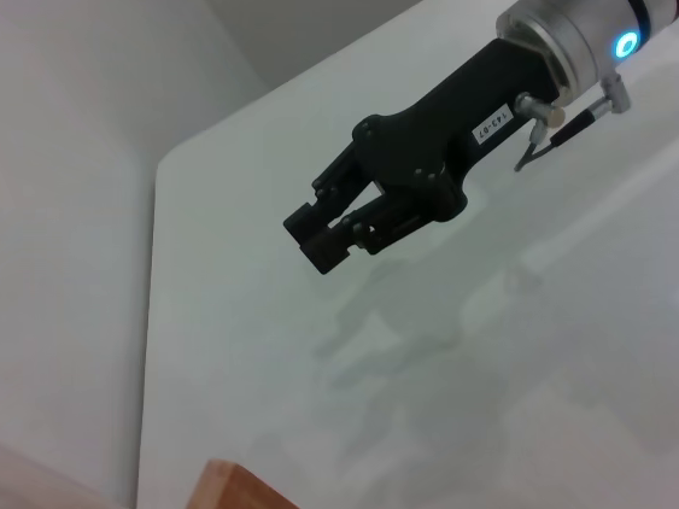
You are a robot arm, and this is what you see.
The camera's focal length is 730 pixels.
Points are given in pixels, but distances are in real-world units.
A straight line from pixel (x=159, y=419) to pixel (x=31, y=258) would be 13.4 cm long.
Relative to the camera, pixel (x=31, y=258) sits at a depth of 47.7 cm.
The distance from pixel (x=136, y=227) to pixel (x=345, y=104) is 20.3 cm.
The distance between the lens and pixel (x=593, y=472) is 31.3 cm.
Between pixel (x=596, y=455) and pixel (x=176, y=226), the lens is nearest to pixel (x=596, y=455).
Out of pixel (x=345, y=104) and pixel (x=159, y=419), closest to the camera is pixel (x=159, y=419).
